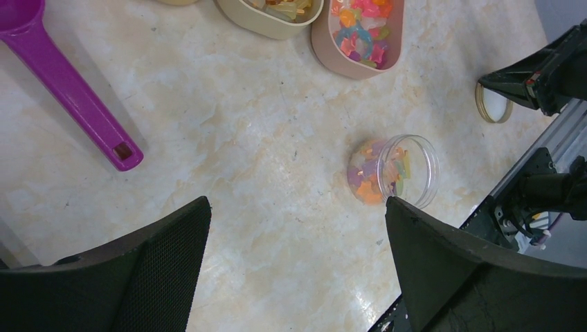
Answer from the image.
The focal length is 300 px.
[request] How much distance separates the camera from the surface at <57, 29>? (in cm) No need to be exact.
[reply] 23 centimetres
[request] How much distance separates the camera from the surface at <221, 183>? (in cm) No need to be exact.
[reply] 29 centimetres
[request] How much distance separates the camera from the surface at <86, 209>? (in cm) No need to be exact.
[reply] 24 centimetres
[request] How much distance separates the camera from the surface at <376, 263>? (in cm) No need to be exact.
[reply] 37 centimetres
